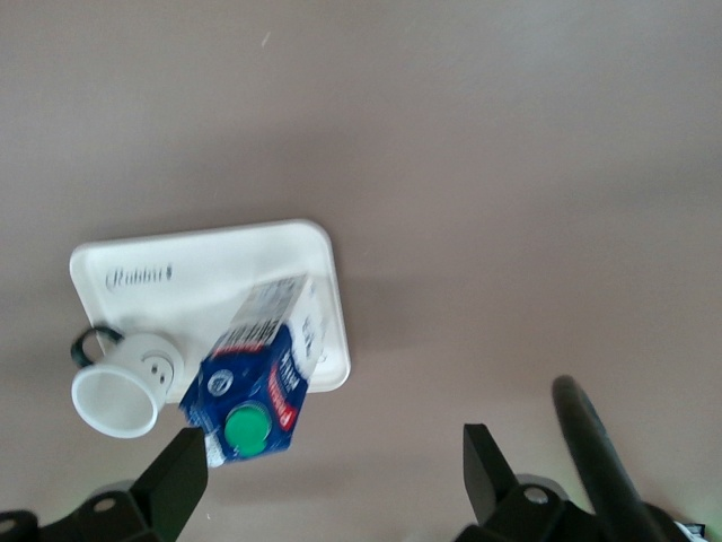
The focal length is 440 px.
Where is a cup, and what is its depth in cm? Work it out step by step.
Pixel: (119, 392)
Edges: (114, 436), (130, 334)
Span in the image = sqrt((130 - 114)^2 + (436 - 334)^2) = 103 px
True span: about 11.6 cm
Depth = focal length * true span / span in the image = 440 * 11.6 / 103 = 49.6 cm
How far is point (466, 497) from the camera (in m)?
0.634
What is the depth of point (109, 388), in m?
0.505
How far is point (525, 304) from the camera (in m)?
0.505
